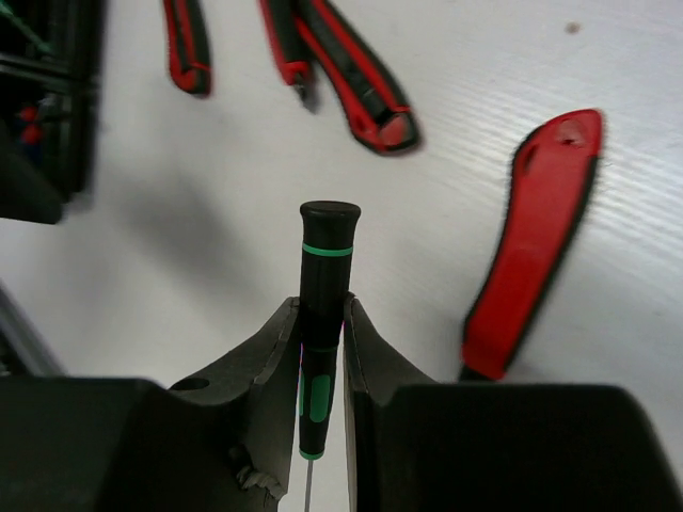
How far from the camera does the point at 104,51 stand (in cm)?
42.8

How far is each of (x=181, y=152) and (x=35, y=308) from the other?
1.078 ft

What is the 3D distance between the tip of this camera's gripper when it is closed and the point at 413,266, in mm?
122

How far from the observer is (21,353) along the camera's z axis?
1.754 ft

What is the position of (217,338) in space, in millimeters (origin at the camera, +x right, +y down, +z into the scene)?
(-105, 64, 352)

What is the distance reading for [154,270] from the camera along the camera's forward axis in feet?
1.29

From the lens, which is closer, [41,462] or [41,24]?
[41,462]

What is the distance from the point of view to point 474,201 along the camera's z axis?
23.8 centimetres

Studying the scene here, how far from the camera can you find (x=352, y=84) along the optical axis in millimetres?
258

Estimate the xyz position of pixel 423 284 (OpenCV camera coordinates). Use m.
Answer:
(0.050, 0.013, 0.256)

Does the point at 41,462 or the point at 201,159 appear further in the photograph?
the point at 201,159

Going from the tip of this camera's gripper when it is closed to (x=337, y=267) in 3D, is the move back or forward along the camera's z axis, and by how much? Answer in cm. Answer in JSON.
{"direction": "back", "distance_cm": 1.8}

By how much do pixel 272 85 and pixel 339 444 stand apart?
0.27 meters

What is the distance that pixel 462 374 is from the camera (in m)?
0.24

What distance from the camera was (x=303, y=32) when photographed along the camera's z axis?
276mm

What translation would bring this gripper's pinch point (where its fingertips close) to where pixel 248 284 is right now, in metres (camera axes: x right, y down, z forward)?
(-0.068, 0.001, 0.182)

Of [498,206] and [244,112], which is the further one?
[244,112]

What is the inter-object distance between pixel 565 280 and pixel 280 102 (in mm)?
226

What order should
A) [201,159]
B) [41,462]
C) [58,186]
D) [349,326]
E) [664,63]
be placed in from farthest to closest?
1. [58,186]
2. [201,159]
3. [664,63]
4. [349,326]
5. [41,462]

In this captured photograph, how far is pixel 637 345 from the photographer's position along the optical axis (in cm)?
20.0

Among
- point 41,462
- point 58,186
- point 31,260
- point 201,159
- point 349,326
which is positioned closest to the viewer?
point 41,462

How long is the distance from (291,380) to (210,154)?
29.4cm

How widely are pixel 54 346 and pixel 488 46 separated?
1.814ft

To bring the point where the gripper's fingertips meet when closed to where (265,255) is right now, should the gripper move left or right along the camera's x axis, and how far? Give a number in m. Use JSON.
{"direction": "left", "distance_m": 0.052}

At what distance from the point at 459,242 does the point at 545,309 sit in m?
0.06

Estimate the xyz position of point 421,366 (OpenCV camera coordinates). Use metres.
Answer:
(0.049, 0.064, 0.258)

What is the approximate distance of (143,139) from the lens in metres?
0.40
